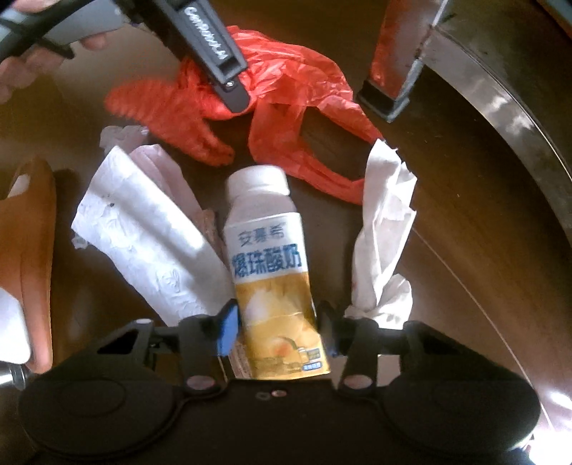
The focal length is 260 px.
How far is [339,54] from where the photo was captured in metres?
0.21

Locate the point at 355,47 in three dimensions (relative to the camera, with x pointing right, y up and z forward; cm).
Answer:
(7.8, 19.8, 20.9)

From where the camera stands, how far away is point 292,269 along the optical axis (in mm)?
130

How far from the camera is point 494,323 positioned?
7.22 inches

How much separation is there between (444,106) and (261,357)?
270mm

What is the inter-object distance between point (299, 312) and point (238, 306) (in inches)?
1.25

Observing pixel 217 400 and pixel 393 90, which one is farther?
pixel 393 90

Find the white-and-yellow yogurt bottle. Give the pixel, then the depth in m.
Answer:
(271, 258), 0.131 m

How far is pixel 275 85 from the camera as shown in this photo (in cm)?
18.8

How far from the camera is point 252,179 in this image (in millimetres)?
155

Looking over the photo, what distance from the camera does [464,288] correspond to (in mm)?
189

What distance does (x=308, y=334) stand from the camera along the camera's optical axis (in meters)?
0.13

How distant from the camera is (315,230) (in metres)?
0.20

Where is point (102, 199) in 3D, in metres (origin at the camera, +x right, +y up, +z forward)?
(-0.113, 0.028, 0.142)

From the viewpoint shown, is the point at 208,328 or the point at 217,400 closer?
the point at 217,400

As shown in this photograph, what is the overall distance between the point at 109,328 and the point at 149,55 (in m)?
0.30

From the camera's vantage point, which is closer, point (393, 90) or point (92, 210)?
point (92, 210)

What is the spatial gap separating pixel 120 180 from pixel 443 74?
0.733 ft
